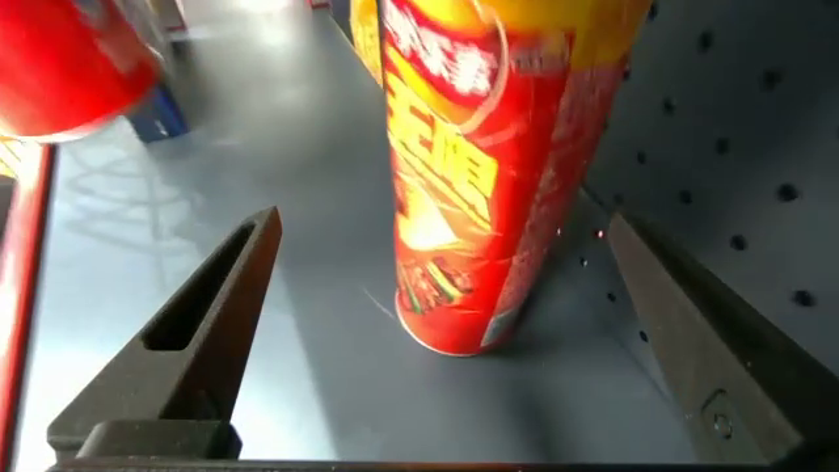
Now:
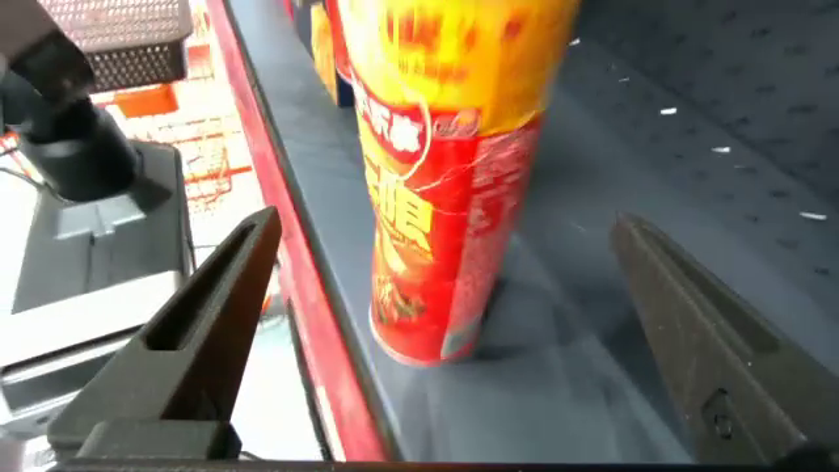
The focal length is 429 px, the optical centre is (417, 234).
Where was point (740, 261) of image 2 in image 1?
[602, 371]
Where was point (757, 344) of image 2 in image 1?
on the gripper
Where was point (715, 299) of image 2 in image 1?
on the gripper
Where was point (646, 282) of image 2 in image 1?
on the gripper
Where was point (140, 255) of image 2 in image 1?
out of view
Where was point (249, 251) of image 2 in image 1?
on the gripper
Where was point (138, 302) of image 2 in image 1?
out of view
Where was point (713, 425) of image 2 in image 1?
on the gripper
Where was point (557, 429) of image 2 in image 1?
out of view
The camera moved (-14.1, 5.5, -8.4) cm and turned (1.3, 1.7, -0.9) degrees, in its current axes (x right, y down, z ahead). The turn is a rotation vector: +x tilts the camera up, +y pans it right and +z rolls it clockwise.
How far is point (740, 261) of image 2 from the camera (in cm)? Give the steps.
Same point in image 1: (602, 371)
Lens distortion: small
With the camera's turn undone = (602, 371) rotated by (-1.3, -1.7, 0.9) degrees = (586, 383)
Parallax in x = 586 - 740 = -154 px
Pixels from centre = 586 - 417 = 169 px
Depth = (focal length * move right - pixels from centre * move ahead) / parallax = (429 * (-14.1) - 169 * (-8.4)) / (-154) = (-6048.9 - (-1419.6)) / (-154) = -4629.3 / (-154) = 30.1 cm
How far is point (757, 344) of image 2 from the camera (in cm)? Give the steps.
Same point in image 1: it moves with the camera, so can't triangulate
Depth by eye: about 7.7 cm
